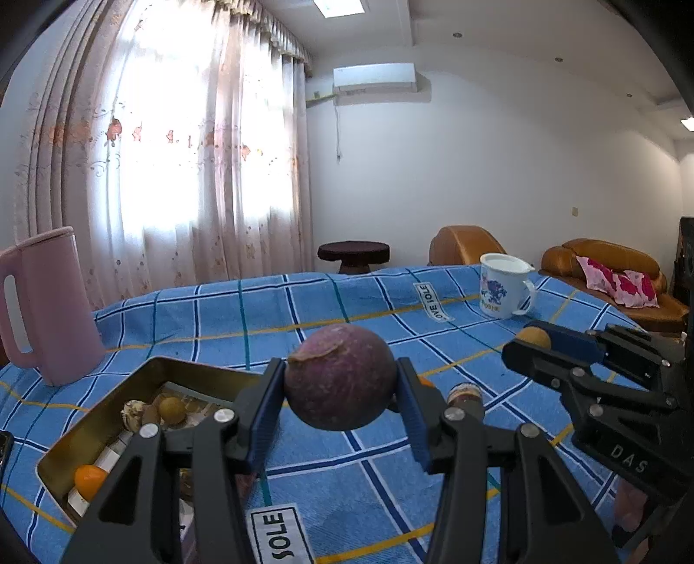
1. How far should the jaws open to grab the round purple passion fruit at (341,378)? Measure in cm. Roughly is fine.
5 cm.
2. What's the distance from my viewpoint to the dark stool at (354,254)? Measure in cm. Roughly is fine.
207 cm.
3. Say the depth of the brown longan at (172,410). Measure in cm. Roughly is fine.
20 cm.
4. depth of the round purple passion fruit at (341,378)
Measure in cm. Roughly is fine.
9 cm.
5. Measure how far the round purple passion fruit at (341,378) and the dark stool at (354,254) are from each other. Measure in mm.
2015 mm.
